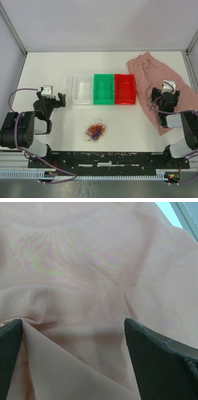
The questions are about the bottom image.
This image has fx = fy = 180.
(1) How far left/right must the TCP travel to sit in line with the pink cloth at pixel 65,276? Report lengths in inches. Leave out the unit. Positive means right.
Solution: -0.3
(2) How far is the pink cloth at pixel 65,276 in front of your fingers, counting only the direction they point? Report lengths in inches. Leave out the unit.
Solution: 2.2
